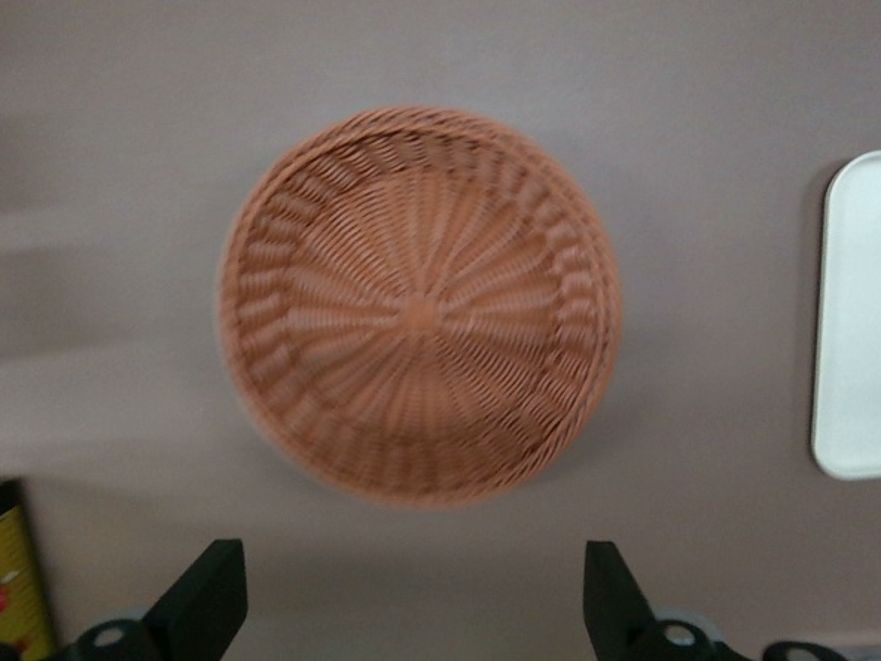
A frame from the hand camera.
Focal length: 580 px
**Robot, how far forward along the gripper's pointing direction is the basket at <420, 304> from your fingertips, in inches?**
12.1 inches in the pointing direction.

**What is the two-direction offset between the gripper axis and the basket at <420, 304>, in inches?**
You'd move 0.8 inches left and 2.0 inches up.

